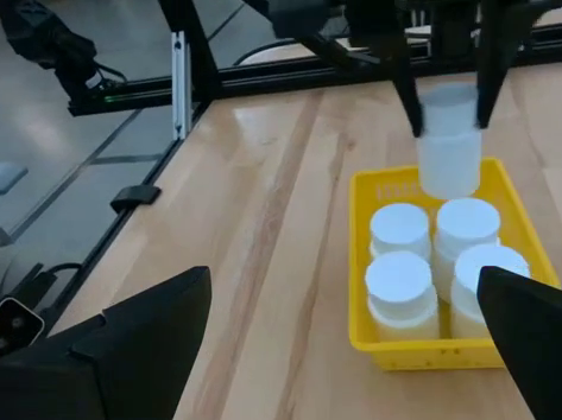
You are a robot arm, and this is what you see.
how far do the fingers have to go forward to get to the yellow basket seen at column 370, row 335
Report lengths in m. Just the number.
0.085

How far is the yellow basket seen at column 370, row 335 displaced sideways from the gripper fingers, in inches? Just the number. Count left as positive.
-1.0

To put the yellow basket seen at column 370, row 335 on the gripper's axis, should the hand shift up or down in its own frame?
down

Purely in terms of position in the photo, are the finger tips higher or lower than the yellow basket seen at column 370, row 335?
higher

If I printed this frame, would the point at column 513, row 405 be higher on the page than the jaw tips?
no

